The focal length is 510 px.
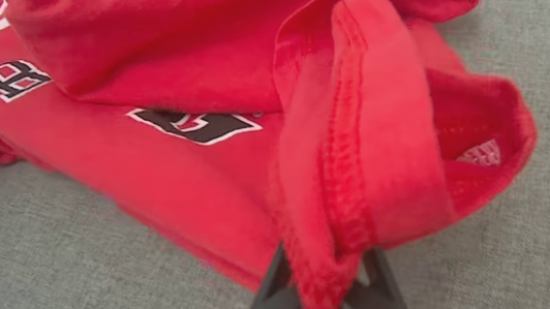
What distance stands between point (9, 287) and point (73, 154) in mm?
58

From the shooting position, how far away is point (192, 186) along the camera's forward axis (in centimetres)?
18.8

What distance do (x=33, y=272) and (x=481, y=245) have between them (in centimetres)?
17.1

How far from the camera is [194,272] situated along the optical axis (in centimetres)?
18.7

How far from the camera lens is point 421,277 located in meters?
0.160

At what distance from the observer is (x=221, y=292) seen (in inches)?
7.04

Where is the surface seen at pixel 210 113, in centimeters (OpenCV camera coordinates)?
(-2.6, -1.7, 21.8)

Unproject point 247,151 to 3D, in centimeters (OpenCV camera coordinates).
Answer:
(-1.0, -0.1, 19.8)

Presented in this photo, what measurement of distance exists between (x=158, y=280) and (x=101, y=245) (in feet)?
0.104

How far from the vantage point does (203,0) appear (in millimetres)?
203

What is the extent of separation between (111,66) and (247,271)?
0.367ft

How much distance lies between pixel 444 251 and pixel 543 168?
0.048 meters

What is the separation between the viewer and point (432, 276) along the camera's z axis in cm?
15.9

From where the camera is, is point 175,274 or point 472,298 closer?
point 472,298

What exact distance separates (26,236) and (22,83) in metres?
0.078

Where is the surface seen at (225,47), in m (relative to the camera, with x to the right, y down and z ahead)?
(-0.020, -0.044, 0.215)

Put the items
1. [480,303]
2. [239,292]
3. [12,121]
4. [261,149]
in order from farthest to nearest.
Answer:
[12,121] → [261,149] → [239,292] → [480,303]

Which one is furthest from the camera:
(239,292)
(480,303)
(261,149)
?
(261,149)

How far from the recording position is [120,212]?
212 mm

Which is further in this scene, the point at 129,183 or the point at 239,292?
the point at 129,183

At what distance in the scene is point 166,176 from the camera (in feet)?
0.639

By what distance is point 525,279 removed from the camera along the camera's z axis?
149 mm

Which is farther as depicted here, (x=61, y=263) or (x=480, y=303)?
(x=61, y=263)
